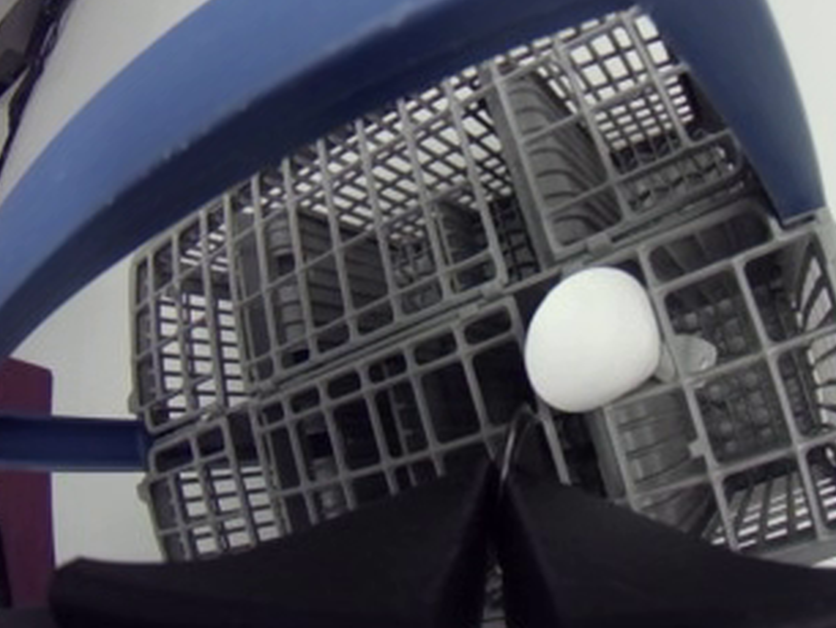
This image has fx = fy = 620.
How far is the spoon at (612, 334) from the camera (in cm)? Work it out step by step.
Physical span ≈ 2.2 cm
Edge pixels: (591, 270), (631, 388)
Apparent span = √((631 − 591)² + (388 − 270)²) = 125 px
Depth = focal length × physical span ÷ apparent span = 620 × 2.2 ÷ 125 = 10.9 cm
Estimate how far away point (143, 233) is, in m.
0.056
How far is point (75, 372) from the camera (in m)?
0.453
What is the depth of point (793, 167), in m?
0.083
